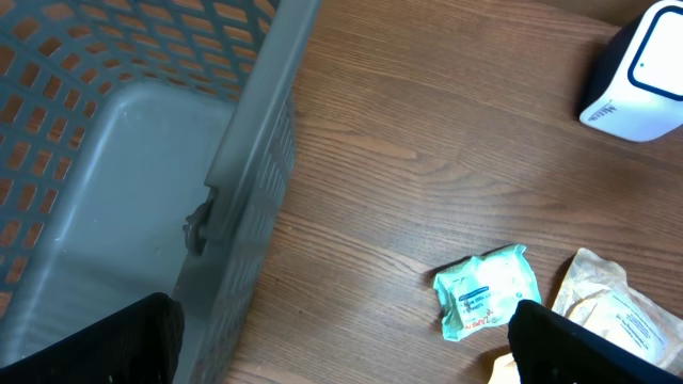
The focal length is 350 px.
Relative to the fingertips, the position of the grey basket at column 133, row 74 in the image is higher.
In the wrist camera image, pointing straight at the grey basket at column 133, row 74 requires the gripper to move up.
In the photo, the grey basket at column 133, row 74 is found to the left of the gripper.
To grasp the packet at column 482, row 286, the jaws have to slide right.
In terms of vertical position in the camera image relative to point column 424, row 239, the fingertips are further down.
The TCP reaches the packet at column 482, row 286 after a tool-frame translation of 14.9 cm to the right, 17.8 cm down and 21.5 cm forward.
